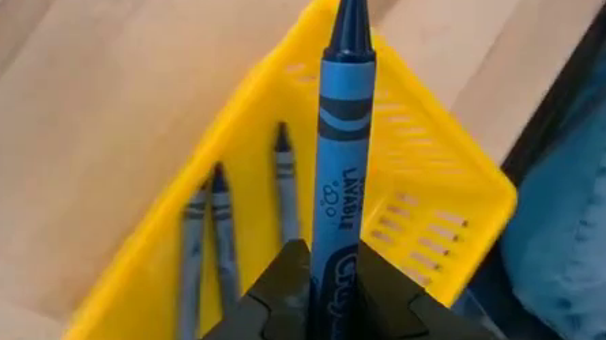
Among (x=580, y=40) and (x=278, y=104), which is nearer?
(x=278, y=104)

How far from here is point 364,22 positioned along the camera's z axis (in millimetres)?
65

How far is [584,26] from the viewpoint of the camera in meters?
0.264

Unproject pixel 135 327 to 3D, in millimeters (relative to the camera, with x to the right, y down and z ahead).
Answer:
(-67, 63, 171)

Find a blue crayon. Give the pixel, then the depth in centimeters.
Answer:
(338,142), 6.8 centimeters

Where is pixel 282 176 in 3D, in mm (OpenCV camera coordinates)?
(-9, 3, 184)

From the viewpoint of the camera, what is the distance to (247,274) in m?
0.191

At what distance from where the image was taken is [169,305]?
0.579 ft

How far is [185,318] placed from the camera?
6.90 inches

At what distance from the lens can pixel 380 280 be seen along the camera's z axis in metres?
0.079

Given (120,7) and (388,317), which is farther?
(120,7)

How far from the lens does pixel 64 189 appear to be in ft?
0.510

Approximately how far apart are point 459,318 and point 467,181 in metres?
0.120

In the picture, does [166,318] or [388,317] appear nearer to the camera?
[388,317]

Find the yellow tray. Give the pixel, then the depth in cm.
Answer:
(439, 170), 18.2 cm

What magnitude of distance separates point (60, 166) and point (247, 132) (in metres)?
0.071

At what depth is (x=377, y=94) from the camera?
161 millimetres

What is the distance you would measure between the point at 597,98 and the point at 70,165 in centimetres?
27.7
